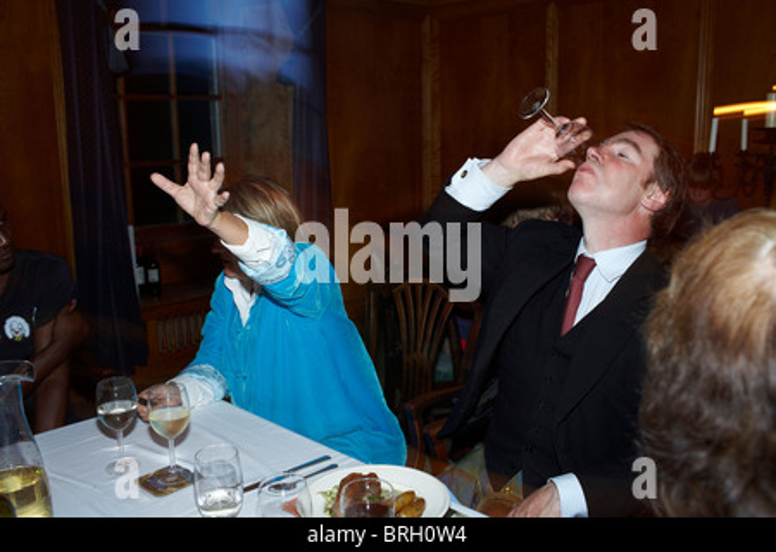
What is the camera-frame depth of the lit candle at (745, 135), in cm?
379.1
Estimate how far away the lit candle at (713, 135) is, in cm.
386.7
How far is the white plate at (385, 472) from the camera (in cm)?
129.6
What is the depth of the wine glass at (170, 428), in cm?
142.8
